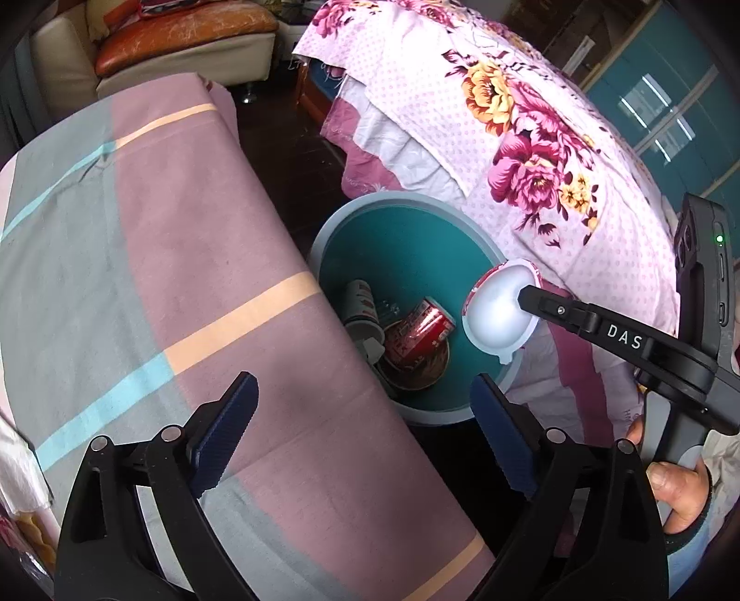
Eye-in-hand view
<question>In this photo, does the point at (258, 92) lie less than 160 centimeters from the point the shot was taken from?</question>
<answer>yes</answer>
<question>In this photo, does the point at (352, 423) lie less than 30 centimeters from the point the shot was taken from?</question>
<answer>yes</answer>
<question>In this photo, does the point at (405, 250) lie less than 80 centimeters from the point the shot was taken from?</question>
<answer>yes</answer>
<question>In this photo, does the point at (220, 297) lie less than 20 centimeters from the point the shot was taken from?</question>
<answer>yes</answer>
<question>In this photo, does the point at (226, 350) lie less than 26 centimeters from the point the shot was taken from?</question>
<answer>yes</answer>
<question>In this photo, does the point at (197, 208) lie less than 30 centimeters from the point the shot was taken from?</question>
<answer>yes</answer>
